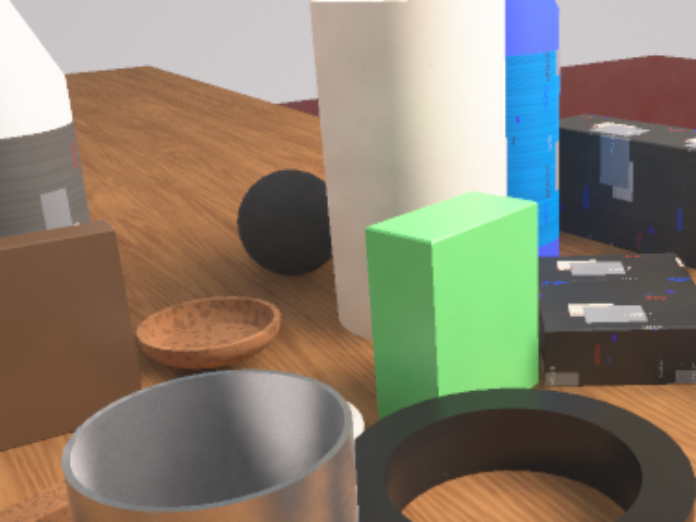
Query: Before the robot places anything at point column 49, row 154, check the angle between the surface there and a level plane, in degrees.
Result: 90 deg
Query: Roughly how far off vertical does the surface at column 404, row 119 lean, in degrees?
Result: 0 deg
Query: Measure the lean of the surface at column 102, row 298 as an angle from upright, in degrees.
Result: 0 deg
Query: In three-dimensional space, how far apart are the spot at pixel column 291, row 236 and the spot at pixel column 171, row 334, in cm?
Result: 8.5 cm
